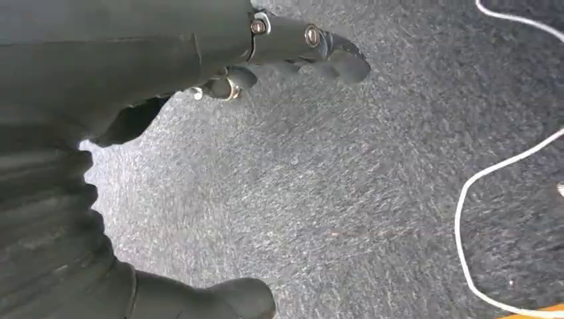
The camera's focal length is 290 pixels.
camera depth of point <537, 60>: 47.3 cm
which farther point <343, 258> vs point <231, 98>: Point <231, 98>
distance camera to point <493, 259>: 43.7 cm
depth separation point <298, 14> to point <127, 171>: 30.8 cm
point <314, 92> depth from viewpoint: 70.4 cm
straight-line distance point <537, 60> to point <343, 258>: 48.8 cm
